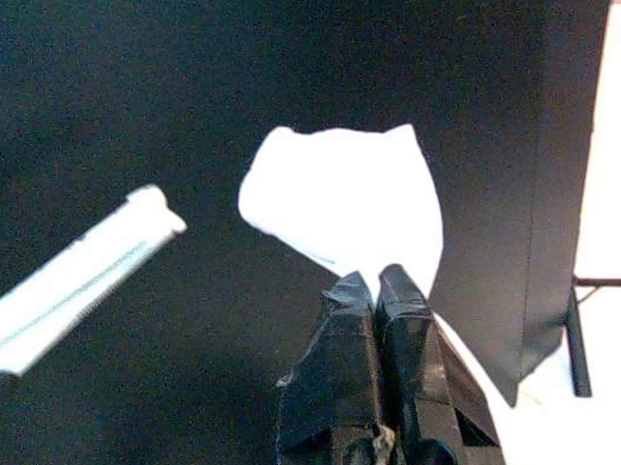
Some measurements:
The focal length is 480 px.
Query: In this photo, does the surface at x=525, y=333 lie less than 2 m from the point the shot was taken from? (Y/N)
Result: Y
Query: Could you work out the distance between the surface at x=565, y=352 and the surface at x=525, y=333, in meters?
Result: roughly 0.183 m
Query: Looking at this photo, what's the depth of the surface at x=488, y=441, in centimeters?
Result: roughly 6.8 cm
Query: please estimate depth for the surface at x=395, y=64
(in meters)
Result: roughly 0.400 m
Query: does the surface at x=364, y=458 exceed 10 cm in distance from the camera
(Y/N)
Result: N
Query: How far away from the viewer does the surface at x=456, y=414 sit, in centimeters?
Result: roughly 6.7 cm
